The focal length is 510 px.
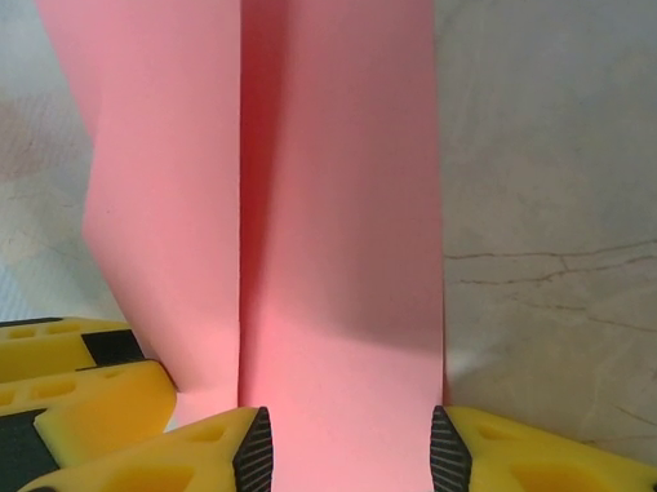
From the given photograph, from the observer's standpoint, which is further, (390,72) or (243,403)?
(243,403)

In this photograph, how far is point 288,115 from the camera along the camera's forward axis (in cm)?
8.6

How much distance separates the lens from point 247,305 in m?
0.12

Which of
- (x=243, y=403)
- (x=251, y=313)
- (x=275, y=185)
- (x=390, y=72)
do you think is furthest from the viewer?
(x=243, y=403)

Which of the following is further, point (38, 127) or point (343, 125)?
point (38, 127)

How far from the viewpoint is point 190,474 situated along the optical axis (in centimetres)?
6.9

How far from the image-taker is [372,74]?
0.236 feet

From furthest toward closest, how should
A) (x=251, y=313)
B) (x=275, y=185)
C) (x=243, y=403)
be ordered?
(x=243, y=403) > (x=251, y=313) > (x=275, y=185)

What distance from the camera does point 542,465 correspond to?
68mm

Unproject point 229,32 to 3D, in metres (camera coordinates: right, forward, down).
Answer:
(-0.017, 0.086, -0.036)

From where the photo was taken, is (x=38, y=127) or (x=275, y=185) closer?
(x=275, y=185)

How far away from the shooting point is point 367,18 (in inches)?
2.69

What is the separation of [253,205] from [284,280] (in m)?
0.02

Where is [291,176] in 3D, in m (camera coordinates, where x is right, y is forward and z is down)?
(-0.007, 0.092, -0.013)

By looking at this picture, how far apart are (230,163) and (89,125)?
5.7 cm

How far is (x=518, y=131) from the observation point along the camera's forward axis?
6.2 cm

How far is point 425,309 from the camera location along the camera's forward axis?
86 millimetres

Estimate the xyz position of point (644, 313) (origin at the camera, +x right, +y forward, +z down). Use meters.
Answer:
(0.039, 0.062, 0.008)

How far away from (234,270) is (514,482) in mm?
73

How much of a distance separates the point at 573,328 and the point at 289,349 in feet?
0.22

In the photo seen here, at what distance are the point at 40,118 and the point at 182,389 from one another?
3.67 inches

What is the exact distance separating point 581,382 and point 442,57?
5.0 centimetres

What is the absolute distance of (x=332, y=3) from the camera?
0.232 ft
